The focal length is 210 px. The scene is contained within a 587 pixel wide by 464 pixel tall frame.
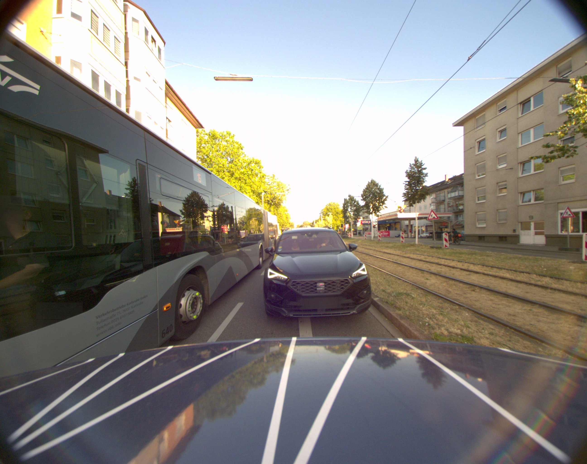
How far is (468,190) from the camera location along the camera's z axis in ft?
79.6

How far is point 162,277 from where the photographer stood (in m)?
2.58

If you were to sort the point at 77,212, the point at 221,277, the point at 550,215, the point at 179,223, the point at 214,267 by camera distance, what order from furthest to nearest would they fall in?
the point at 550,215 → the point at 179,223 → the point at 221,277 → the point at 214,267 → the point at 77,212

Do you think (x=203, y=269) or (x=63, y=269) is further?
(x=203, y=269)

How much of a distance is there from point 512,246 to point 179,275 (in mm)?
25755

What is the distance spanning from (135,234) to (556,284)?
32.6 feet

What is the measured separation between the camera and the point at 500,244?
66.9 ft

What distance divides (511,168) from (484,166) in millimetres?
3077

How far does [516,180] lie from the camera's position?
19.0 meters

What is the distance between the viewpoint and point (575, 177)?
49.2ft

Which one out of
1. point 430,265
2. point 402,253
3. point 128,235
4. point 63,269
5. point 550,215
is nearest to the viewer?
point 63,269

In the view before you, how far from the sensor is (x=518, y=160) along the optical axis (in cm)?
1882

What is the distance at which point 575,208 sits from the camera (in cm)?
1511

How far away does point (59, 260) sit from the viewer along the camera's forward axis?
1.43 meters

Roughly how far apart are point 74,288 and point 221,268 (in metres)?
2.67

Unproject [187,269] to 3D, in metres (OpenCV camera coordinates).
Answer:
(-1.59, 0.53, 3.06)

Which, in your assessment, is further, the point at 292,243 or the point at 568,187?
the point at 568,187

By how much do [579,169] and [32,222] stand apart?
26.4 metres

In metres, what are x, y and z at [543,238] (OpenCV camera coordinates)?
(20.72, 0.34, 17.13)

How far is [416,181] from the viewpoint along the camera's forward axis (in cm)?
1740

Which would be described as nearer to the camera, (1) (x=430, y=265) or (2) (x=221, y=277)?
(2) (x=221, y=277)

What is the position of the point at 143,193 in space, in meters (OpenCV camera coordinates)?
(-1.66, -0.45, 2.26)

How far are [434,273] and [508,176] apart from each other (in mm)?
20555
